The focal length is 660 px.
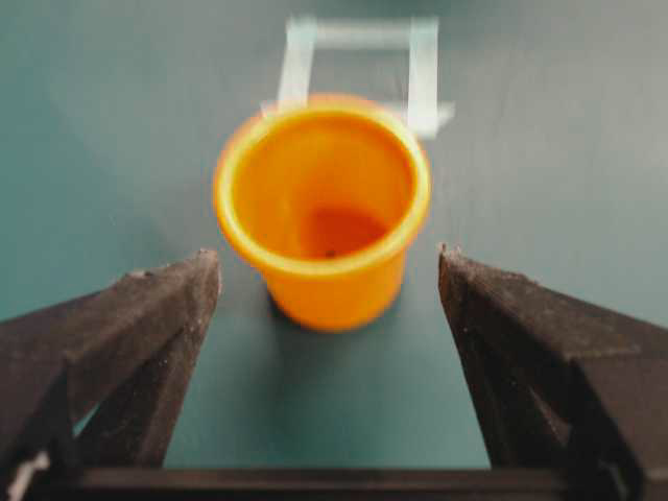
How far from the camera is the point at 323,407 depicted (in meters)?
0.192

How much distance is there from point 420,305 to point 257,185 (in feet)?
0.220

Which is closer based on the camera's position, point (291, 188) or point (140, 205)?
point (291, 188)

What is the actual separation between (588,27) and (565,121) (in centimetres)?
5.6

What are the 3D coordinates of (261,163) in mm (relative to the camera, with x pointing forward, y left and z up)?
(175, 16, 22)

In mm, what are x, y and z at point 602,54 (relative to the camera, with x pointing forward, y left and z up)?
(263, -112, 76)

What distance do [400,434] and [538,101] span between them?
0.139 meters

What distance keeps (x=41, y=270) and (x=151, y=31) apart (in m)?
0.123

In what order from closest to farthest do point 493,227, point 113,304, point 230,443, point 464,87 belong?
1. point 113,304
2. point 230,443
3. point 493,227
4. point 464,87

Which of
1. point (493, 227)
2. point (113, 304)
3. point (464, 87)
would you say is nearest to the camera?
point (113, 304)

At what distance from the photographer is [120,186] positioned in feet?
0.797

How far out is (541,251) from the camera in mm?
215

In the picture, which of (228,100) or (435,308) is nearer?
(435,308)

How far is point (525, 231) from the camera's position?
22.0cm

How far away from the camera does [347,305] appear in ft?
0.585

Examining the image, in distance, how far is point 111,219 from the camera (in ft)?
0.771

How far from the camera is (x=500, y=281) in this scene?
119 mm

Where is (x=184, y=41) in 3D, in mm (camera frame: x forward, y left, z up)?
(285, 59, 88)

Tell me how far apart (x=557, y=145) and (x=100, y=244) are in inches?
6.52

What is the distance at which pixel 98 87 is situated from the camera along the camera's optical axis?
27.3cm

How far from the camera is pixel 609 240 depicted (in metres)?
0.216

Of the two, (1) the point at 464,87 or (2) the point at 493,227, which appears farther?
(1) the point at 464,87

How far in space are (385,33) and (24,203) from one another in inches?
6.22
